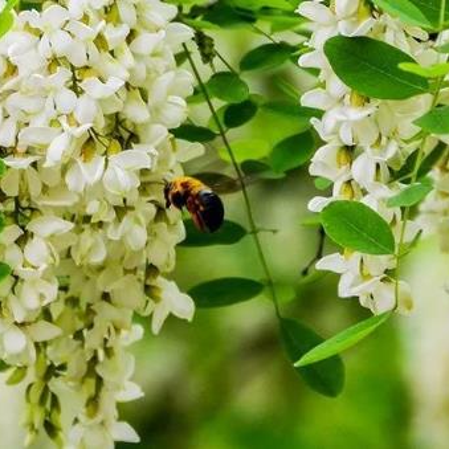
Query: I want to know how far the small green leaflet at (374, 68) is from the camera. Use a full sentence.
Result: The camera sees the small green leaflet at (374, 68) at a depth of 761 mm.
Query: So how long's the bee at (195, 201)? Use a full sentence.
Result: The real-world length of the bee at (195, 201) comes to approximately 22 mm.
Query: How far does the small green leaflet at (374, 68) extend at its longest? Use a full sentence.
Result: In real life, the small green leaflet at (374, 68) is about 34 mm long.
Query: Is the small green leaflet at (374, 68) small enough across to fit a 30 mm opening? Return a boolean.
Result: true
Query: open gripper how much for the bee at (195, 201)? Use a full sentence.
Result: The real-world width of the bee at (195, 201) is close to 10 mm.
Query: How far is the bee at (195, 201) from the bee wing at (225, 182)? Use a full sentence.
Result: The bee at (195, 201) and the bee wing at (225, 182) are 50 mm apart.
